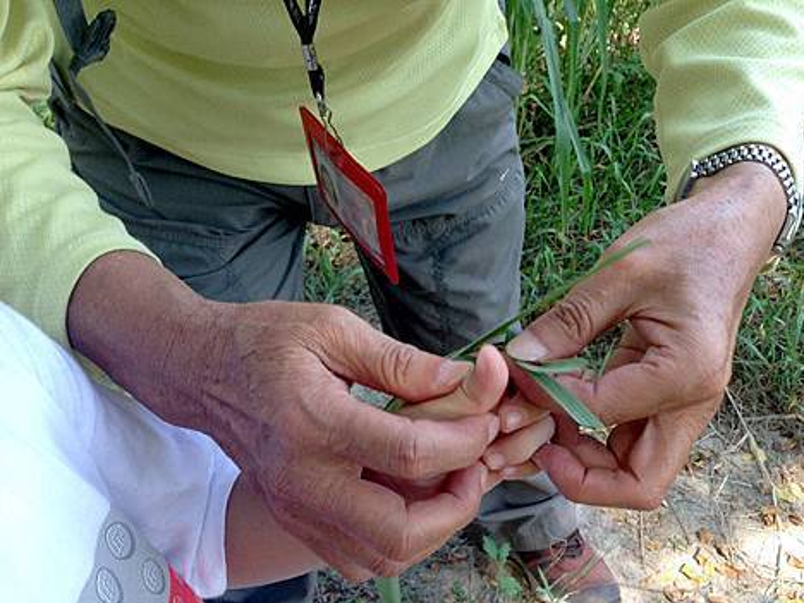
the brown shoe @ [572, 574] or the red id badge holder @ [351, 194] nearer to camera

red id badge holder

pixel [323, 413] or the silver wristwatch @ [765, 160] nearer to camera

pixel [323, 413]

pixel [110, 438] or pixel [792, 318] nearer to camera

pixel [110, 438]

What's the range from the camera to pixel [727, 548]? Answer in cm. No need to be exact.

160

